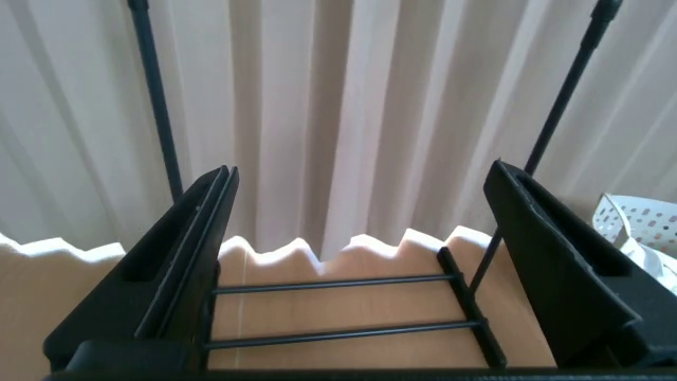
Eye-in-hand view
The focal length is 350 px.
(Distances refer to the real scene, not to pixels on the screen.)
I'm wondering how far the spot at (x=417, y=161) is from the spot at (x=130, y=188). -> 79.6 cm
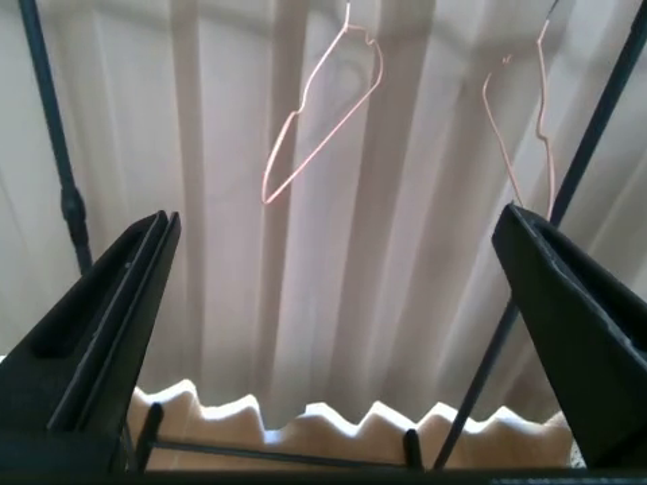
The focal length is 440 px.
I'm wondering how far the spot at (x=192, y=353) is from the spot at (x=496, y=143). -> 93.9 cm
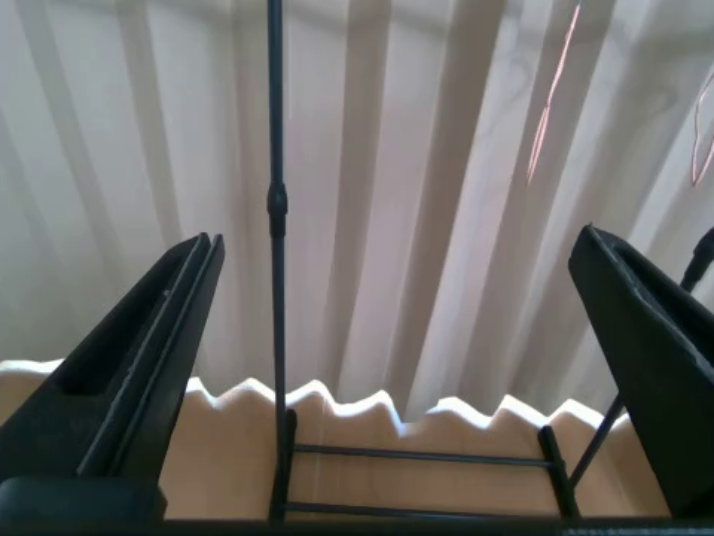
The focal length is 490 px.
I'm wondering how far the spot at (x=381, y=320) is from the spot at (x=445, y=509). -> 51.2 cm
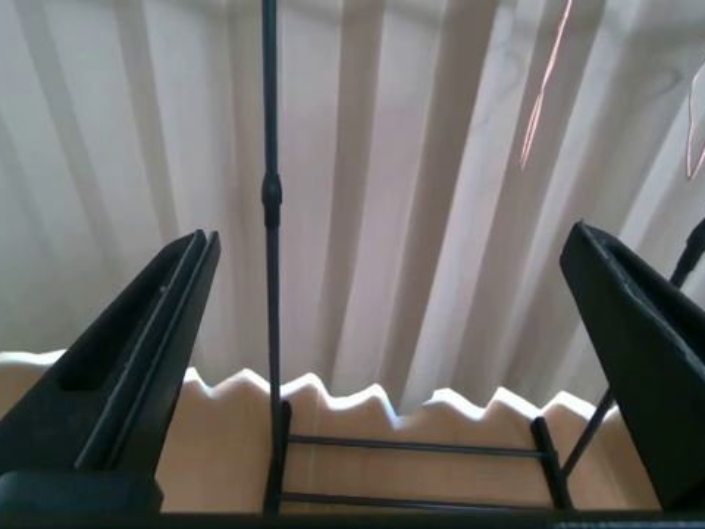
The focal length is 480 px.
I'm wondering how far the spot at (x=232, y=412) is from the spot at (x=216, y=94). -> 90.7 cm
